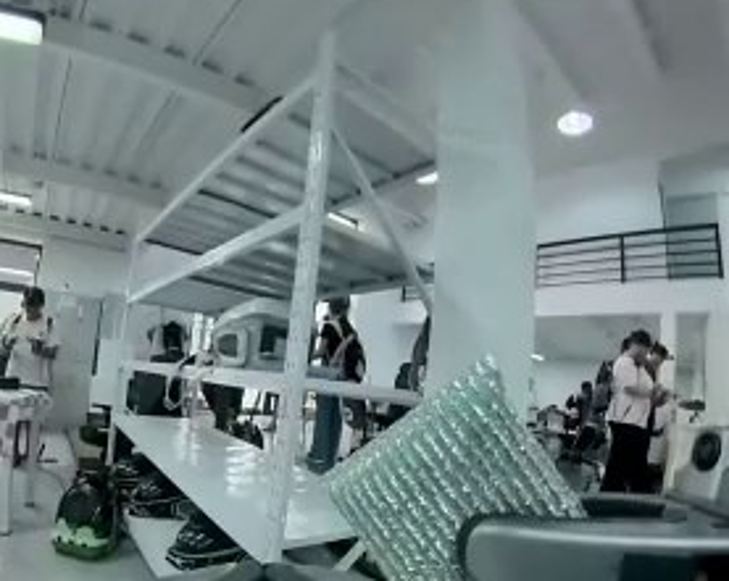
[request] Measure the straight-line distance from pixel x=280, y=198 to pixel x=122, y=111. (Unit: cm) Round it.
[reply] 193
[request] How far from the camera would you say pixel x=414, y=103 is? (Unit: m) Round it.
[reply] 2.80
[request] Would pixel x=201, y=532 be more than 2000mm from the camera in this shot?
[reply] No.
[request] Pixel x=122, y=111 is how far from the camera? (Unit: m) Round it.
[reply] 2.72
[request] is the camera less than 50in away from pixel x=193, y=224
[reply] No.
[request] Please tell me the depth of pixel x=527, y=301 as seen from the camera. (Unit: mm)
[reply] 1215
